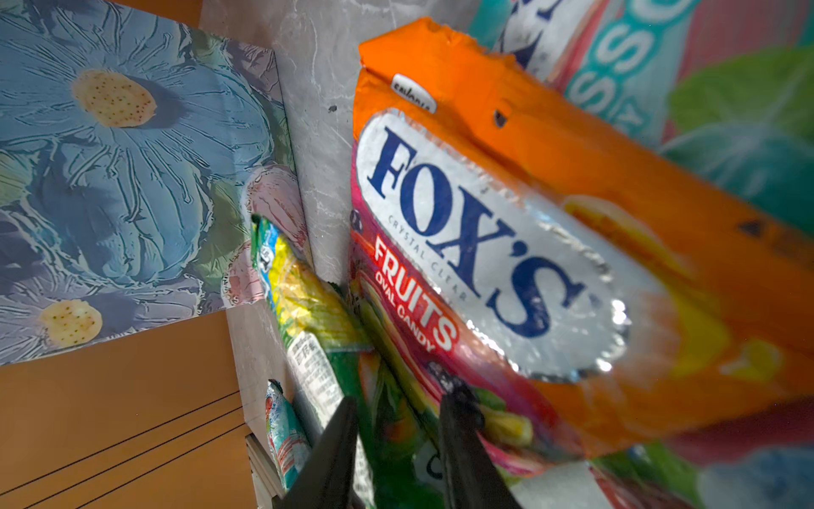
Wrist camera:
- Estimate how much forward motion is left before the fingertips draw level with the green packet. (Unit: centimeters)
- Something like 2.3 cm.
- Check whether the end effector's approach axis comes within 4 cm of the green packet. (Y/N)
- Y.
